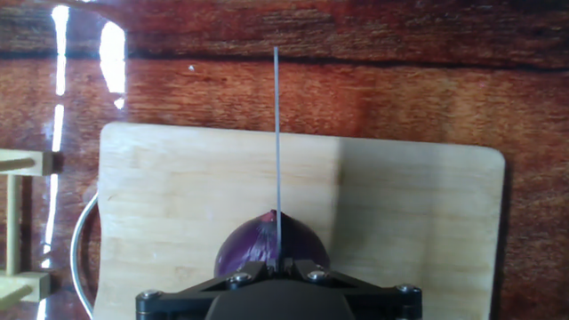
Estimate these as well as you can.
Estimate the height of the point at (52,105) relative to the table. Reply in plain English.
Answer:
It's 0.0 cm up.
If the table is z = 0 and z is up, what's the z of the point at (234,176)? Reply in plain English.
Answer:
Its height is 1.7 cm.
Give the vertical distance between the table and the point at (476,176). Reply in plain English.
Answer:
It's 1.8 cm up.
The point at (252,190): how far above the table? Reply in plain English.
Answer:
It's 1.7 cm up.
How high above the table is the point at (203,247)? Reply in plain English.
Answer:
It's 1.7 cm up.
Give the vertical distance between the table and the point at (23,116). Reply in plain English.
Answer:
Its height is 0.0 cm.
